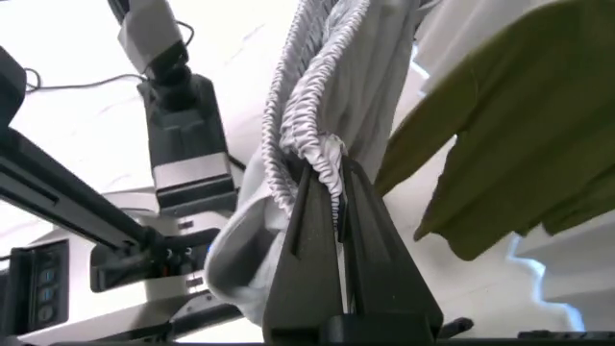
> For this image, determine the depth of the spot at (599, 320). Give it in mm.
The spot at (599, 320) sits about 1026 millimeters away.
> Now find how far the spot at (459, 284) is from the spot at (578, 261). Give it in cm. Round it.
Estimated: 38 centimeters.
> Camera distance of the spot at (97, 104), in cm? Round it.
About 121 centimeters.
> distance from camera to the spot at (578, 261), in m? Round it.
Maybe 1.02 meters.
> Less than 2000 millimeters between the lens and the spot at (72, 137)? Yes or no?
yes
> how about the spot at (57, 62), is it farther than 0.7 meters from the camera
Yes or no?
yes
